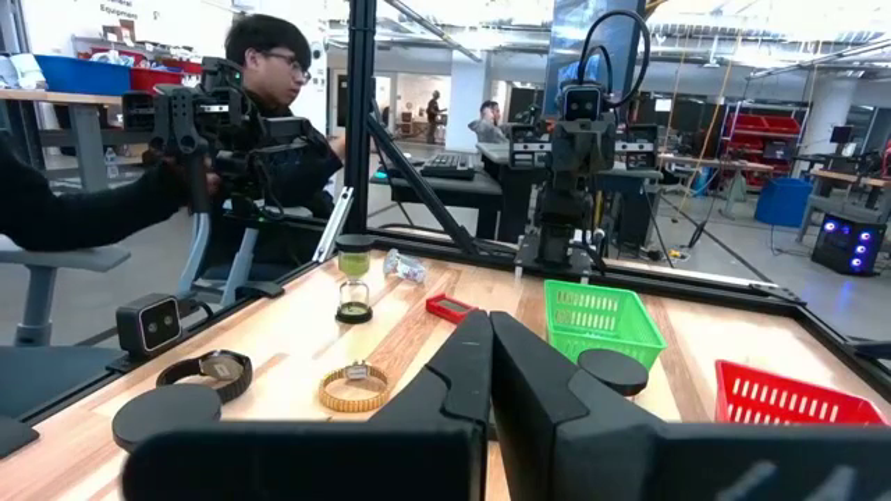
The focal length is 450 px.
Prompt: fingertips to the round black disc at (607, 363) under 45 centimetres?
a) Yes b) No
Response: a

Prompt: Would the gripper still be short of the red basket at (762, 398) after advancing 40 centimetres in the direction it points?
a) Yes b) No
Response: b

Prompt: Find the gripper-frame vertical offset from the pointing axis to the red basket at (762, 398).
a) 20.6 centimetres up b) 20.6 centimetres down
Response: b

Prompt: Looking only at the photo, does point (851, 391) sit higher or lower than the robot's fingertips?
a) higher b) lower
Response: b

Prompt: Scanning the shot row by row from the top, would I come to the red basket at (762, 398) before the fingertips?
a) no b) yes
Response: a

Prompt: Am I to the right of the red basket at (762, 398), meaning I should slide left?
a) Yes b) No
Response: b

